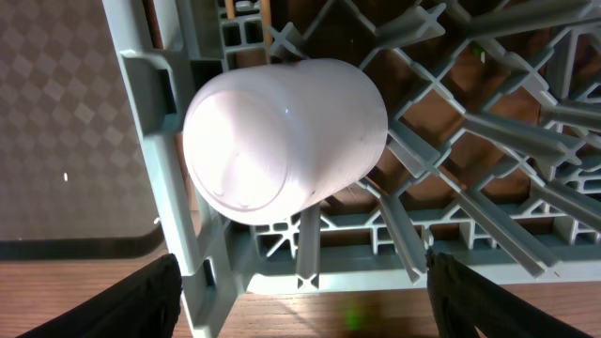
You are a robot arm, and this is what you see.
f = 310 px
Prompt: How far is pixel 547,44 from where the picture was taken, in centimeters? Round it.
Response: ~17 centimeters.

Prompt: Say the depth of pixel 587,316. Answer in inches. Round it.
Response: ~10 inches.

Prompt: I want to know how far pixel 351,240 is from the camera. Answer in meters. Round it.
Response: ~0.24 meters.

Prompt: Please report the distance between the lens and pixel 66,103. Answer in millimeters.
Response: ~217 millimeters.

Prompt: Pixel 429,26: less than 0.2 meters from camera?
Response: Yes.

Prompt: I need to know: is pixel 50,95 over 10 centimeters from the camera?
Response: Yes.

